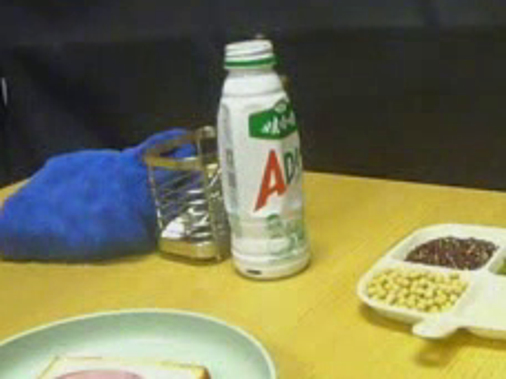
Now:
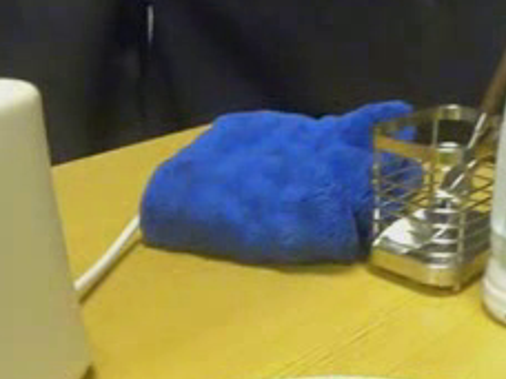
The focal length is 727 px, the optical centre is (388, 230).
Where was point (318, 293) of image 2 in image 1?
[120, 274]
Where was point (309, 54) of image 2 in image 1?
[126, 95]
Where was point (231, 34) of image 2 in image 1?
[65, 85]
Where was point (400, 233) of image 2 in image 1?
[177, 225]
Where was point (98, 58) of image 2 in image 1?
out of view
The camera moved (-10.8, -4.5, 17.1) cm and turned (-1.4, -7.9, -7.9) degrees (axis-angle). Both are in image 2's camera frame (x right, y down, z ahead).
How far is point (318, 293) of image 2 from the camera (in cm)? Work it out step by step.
Same point in image 1: (120, 274)
Lens distortion: too large to triangulate
Estimated depth ~ 48.1 cm
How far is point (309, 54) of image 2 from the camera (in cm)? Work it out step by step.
Same point in image 1: (126, 95)
Lens distortion: too large to triangulate
Estimated depth ~ 84.3 cm
